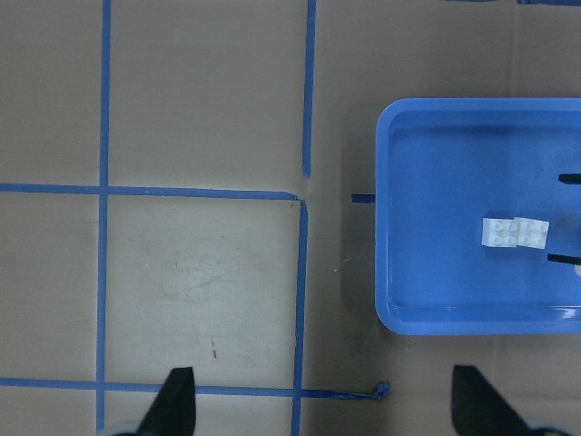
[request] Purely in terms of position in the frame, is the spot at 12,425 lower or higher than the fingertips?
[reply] lower
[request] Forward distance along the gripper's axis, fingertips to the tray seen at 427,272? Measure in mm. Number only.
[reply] 347
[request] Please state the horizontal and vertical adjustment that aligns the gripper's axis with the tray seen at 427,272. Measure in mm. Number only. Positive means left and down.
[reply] (-147, 45)
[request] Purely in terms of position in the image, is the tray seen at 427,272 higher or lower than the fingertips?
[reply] higher
